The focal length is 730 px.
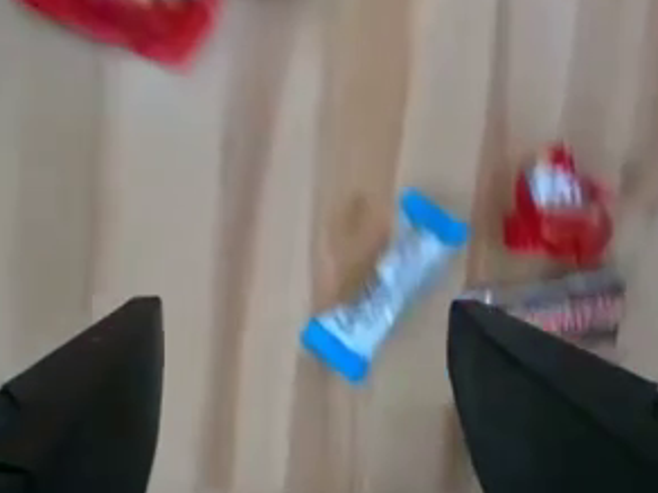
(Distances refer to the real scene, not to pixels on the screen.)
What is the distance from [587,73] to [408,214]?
12.3 cm

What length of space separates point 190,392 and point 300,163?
0.116 metres

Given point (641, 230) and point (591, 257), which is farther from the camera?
point (641, 230)

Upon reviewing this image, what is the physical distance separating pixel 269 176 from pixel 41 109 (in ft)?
0.335

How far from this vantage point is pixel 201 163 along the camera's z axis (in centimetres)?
31.2

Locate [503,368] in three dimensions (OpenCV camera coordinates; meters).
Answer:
(0.021, 0.014, 0.091)

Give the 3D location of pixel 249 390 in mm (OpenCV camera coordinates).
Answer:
(-38, 67, 344)

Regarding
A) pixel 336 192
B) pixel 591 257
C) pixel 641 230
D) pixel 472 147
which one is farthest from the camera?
pixel 641 230

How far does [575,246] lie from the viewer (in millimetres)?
376

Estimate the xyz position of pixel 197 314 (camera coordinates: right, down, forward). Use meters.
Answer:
(-0.060, 0.030, 0.325)

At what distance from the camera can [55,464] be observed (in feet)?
0.197

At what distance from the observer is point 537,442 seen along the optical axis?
85 millimetres

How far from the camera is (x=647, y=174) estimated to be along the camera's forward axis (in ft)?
1.354

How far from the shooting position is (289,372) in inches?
13.79

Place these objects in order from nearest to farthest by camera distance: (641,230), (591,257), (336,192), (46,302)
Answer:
1. (46,302)
2. (336,192)
3. (591,257)
4. (641,230)

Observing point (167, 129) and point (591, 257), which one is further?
point (591, 257)

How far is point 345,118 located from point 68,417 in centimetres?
28.0

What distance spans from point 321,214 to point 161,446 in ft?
0.423

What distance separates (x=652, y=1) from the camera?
391mm

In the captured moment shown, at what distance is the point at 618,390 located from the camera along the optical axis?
0.080 m

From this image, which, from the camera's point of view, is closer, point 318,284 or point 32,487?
point 32,487

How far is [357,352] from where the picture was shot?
341mm

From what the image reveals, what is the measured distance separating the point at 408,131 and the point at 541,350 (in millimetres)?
267
